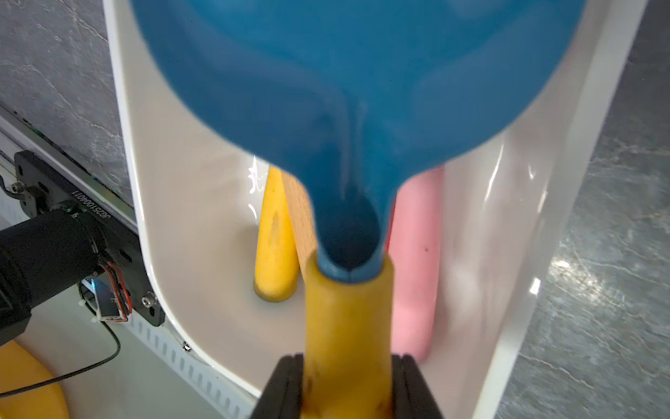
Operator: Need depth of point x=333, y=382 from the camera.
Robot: 7.2 centimetres.
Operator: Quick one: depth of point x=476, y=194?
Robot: 15.4 centimetres.
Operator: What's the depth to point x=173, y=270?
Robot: 18.8 centimetres.
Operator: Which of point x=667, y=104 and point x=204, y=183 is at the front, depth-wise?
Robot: Point x=667, y=104.
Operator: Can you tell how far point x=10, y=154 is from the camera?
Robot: 35.3 centimetres.
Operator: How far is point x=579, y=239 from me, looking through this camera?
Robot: 14.8 centimetres.
